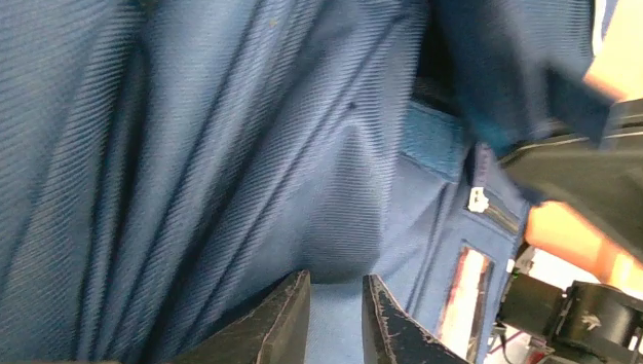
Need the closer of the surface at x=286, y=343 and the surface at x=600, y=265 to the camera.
the surface at x=286, y=343
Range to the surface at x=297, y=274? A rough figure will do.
about 5 inches
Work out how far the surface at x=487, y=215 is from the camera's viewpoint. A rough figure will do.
about 10 inches
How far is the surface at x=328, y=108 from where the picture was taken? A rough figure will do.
about 5 inches
